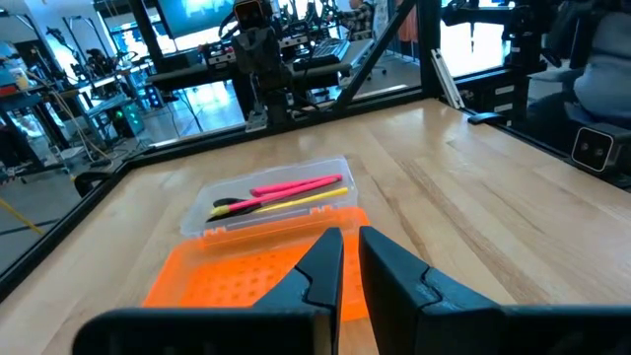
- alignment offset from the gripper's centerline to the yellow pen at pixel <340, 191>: Right 20 millimeters, down 110 millimeters.
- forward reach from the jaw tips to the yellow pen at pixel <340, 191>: 317 millimeters.
